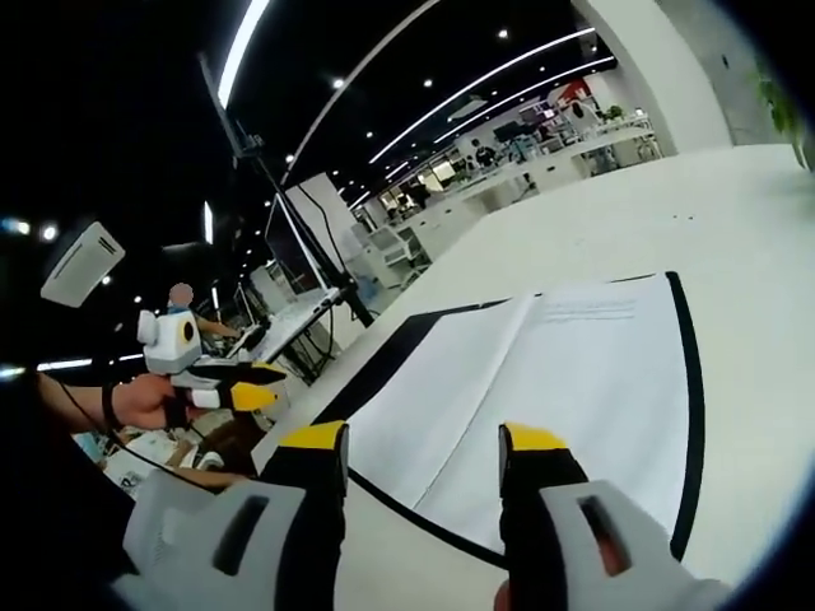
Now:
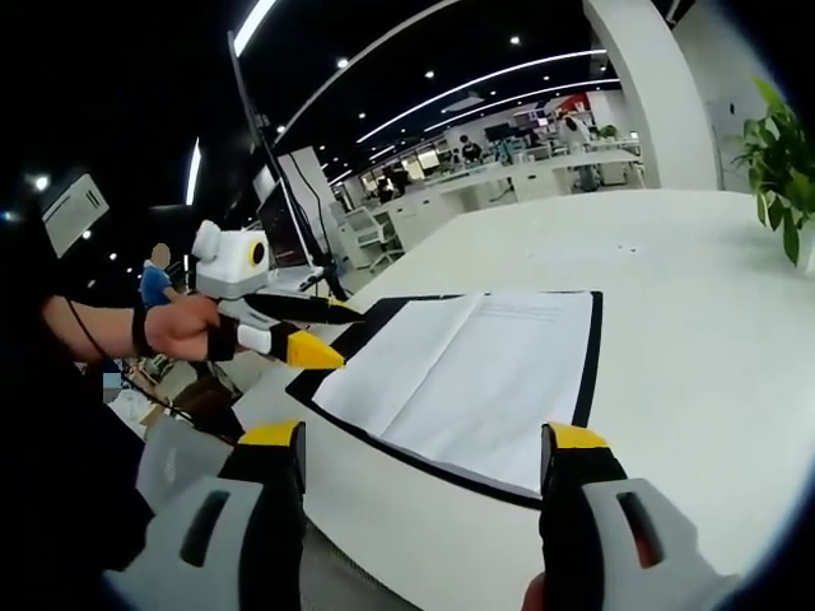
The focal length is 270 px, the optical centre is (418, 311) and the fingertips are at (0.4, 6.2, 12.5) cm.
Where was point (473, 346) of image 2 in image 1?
[534, 364]
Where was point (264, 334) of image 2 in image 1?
[212, 393]
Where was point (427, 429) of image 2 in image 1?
[480, 494]
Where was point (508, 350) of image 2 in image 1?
[584, 363]
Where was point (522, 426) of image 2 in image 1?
[637, 460]
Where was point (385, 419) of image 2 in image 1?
[426, 474]
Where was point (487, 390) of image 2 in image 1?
[567, 415]
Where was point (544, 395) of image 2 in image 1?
[647, 412]
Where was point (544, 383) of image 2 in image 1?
[643, 397]
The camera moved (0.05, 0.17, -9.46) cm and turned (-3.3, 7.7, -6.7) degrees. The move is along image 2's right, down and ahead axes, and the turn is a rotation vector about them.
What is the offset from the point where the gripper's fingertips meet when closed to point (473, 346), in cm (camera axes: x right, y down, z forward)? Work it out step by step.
Same point in image 1: (534, 364)
Lens distortion: too large to triangulate
Depth ≈ 35.4 cm
Right of the camera ≈ 7.4 cm
Down from the camera ≈ 4.7 cm
From the fingertips = (right, down, depth) - fingertips = (7.4, 4.7, 35.4) - (0.4, 6.2, 12.5) = (7.0, -1.5, 22.9) cm
Between the fingers? no
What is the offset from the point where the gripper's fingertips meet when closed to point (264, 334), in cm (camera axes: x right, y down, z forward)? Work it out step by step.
Same point in image 1: (212, 393)
Lens distortion: too large to triangulate
Depth ≈ 19.9 cm
Right of the camera ≈ -12.9 cm
Down from the camera ≈ 1.9 cm
From the fingertips = (right, down, depth) - fingertips = (-12.9, 1.9, 19.9) - (0.4, 6.2, 12.5) = (-13.3, -4.3, 7.4) cm
Between the fingers? no
